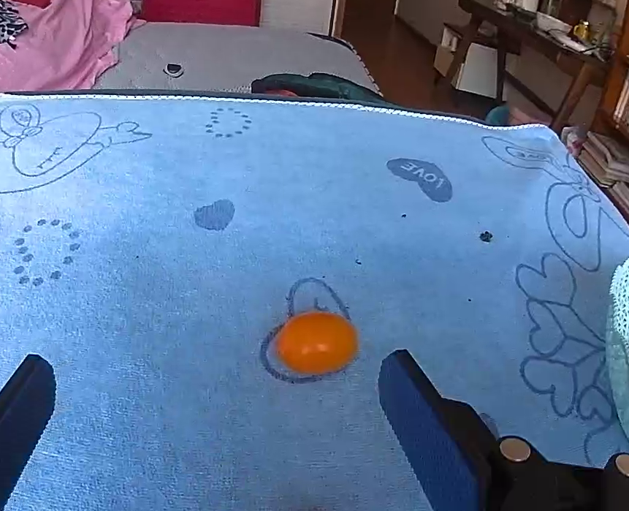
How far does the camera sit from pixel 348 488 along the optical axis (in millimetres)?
208

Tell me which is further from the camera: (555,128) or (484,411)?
(555,128)

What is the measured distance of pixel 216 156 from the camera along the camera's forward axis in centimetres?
39.9

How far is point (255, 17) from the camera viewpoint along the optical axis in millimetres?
2724

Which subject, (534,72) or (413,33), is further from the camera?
(413,33)

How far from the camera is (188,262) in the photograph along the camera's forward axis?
297 mm

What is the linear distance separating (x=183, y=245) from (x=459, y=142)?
371 mm

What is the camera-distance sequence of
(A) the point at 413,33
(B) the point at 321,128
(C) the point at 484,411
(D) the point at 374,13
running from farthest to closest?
(D) the point at 374,13
(A) the point at 413,33
(B) the point at 321,128
(C) the point at 484,411

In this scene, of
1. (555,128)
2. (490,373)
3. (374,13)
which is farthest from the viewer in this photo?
(374,13)

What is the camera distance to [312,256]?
327mm

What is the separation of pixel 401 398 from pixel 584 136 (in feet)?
6.490

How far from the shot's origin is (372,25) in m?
4.314

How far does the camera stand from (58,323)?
0.765ft

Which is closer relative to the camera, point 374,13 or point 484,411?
point 484,411

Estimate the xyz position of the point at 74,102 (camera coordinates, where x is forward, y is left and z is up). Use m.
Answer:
(0.444, 0.272, 0.178)

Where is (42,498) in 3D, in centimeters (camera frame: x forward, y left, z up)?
(16.1, 12.0, -11.9)

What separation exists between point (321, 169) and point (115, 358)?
261mm

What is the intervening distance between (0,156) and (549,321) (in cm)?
49.7

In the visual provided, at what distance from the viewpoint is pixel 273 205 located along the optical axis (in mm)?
360

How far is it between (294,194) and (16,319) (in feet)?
0.787

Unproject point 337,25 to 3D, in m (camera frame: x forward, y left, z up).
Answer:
(3.163, -0.243, 1.754)

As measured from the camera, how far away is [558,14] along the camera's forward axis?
5.930 feet

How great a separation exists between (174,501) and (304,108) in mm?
456
